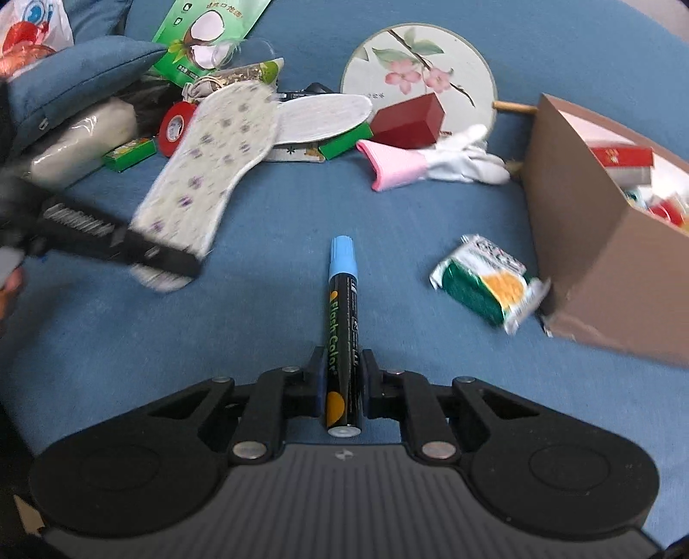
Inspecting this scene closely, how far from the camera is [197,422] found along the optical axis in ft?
0.20

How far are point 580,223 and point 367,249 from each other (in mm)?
161

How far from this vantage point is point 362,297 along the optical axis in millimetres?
216

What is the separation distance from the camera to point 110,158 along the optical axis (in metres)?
0.32

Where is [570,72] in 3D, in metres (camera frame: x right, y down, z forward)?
(0.287, -0.271, 0.271)

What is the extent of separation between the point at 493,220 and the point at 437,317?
0.472 ft

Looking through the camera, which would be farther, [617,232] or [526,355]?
[526,355]

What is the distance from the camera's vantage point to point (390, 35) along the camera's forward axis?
12.51 inches

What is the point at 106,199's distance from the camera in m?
0.29

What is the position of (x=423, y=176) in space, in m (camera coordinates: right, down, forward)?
(0.080, -0.113, 0.321)

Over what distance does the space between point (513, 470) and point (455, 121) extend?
0.41 metres

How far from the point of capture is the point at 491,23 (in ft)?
0.91

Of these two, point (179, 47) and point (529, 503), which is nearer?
point (529, 503)

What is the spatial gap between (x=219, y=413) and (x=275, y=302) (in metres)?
0.14

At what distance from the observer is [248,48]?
362mm

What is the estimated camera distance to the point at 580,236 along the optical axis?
0.557 ft

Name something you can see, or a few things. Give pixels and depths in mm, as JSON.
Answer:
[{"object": "blue cap", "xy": [343, 259], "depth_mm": 210}, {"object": "brown cardboard box", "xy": [603, 241], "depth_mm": 141}, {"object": "green-and-orange packet", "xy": [491, 282], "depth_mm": 201}, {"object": "dark red box", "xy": [407, 121], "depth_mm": 315}, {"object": "pink-cuffed white glove", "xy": [431, 164], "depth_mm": 304}, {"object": "round flower fan", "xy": [420, 73], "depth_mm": 337}]

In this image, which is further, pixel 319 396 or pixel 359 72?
pixel 359 72
